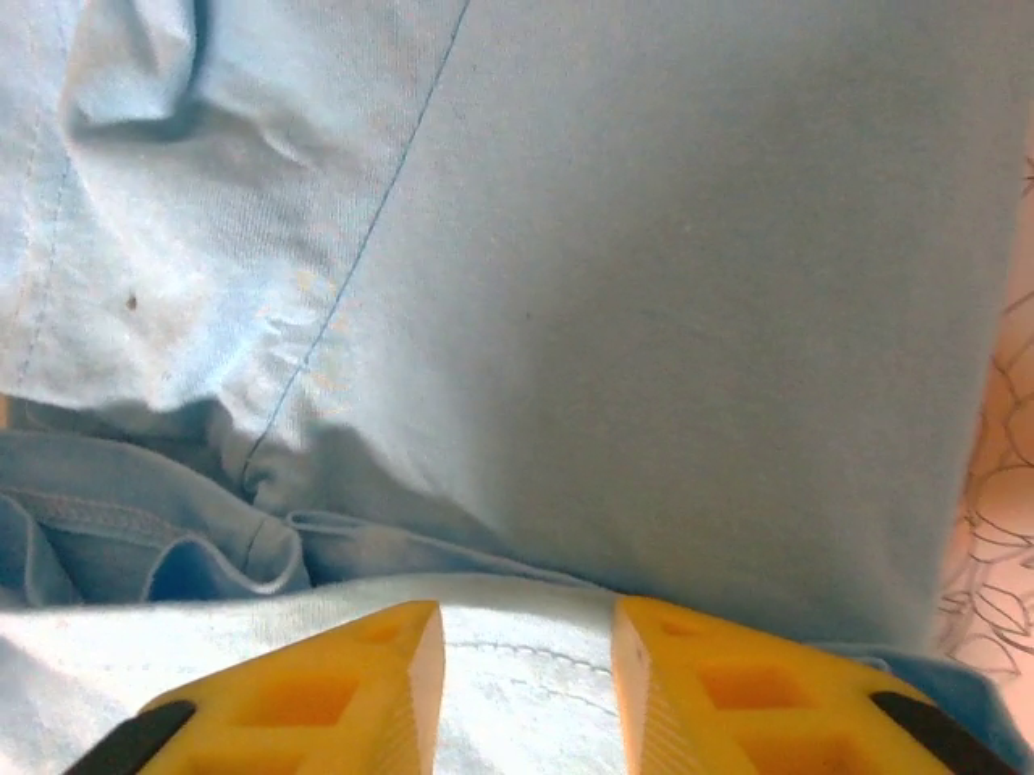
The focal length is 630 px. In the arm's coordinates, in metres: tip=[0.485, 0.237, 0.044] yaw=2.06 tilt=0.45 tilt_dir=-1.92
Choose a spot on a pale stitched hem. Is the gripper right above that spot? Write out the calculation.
Pale stitched hem: at (533, 678)
Where the gripper would land: (544, 604)
Error right in the picture ≈ -0.003 m
Error up in the picture ≈ -0.016 m
Picture right, in the arm's axes = (cos(yaw), sin(yaw)) = (cos(2.06), sin(2.06)) = (-0.470, 0.883)
Picture up, in the arm's axes = (-sin(yaw), cos(yaw)) = (-0.883, -0.470)
Move = error right × picture right + error up × picture up = -0.003 × (-0.470, 0.883) + (-0.016) × (-0.883, -0.470) = (0.016, 0.005) m
New position = tip + move = (0.485, 0.237) + (0.016, 0.005) = (0.501, 0.242) m
Length of the move = √(0.016² + 0.005²) = 0.017 m
Lined up (within 0.02 m)? 0.017 < 0.02, so yes
